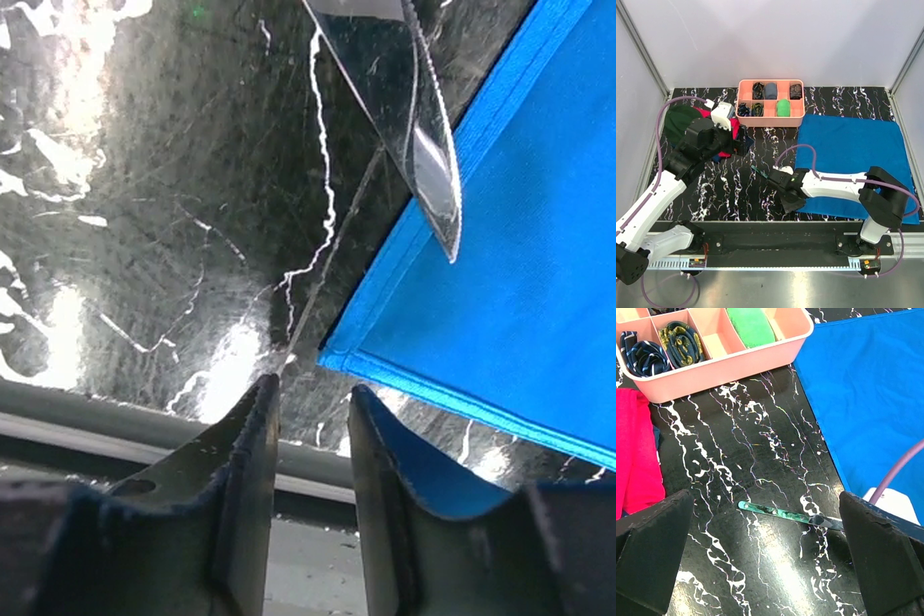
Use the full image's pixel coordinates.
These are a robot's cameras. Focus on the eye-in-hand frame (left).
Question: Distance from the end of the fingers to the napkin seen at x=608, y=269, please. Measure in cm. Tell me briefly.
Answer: 8.6 cm from the fingertips.

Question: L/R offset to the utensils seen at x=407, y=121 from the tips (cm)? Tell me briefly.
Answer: For the utensils seen at x=407, y=121: 2.1 cm to the right.

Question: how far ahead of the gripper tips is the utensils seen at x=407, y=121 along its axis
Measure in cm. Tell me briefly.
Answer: Still 2.3 cm.

